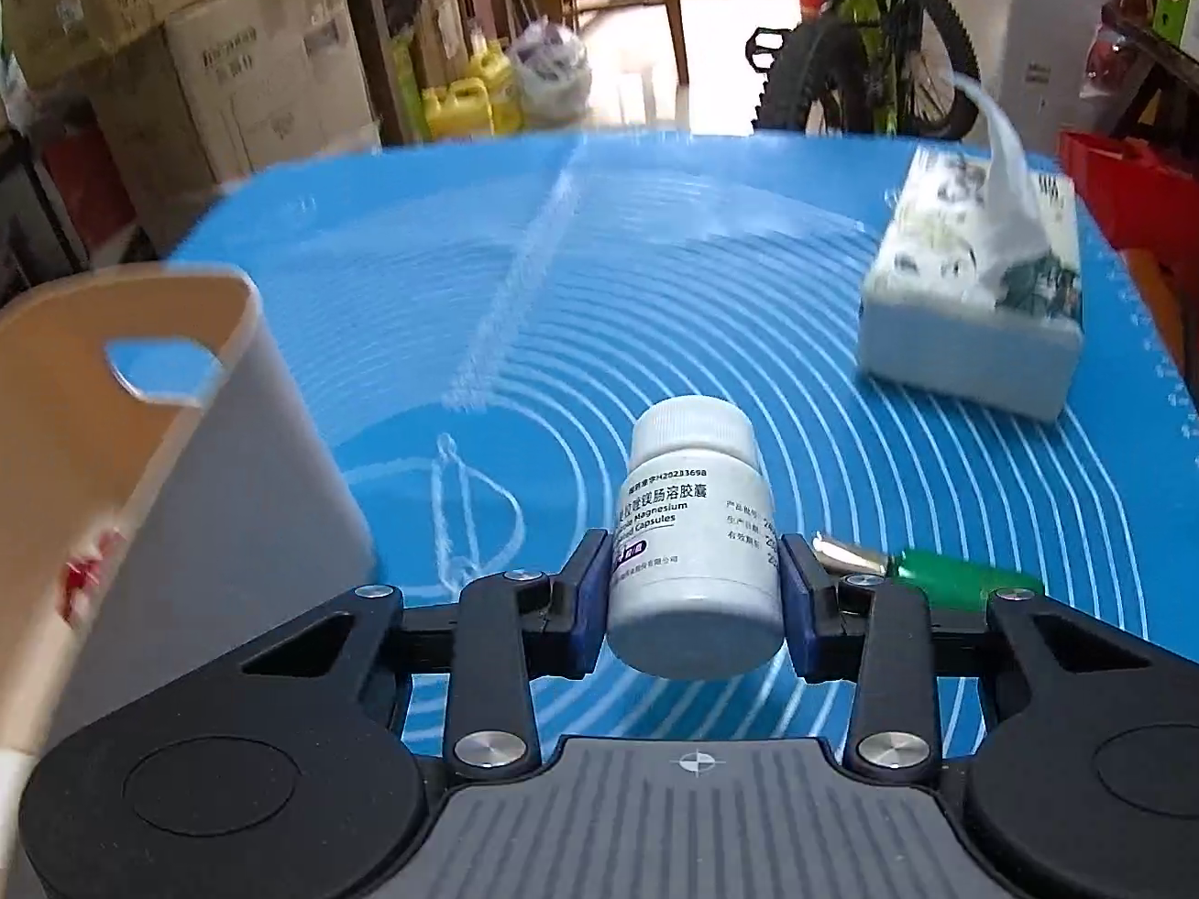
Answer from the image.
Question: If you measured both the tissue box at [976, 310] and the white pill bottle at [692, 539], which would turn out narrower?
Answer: the white pill bottle

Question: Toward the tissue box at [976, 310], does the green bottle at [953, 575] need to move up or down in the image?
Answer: up

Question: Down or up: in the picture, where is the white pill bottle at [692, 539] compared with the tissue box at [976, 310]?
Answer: down

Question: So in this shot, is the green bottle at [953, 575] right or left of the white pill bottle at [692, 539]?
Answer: right

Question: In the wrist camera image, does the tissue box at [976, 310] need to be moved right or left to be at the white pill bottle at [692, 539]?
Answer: left

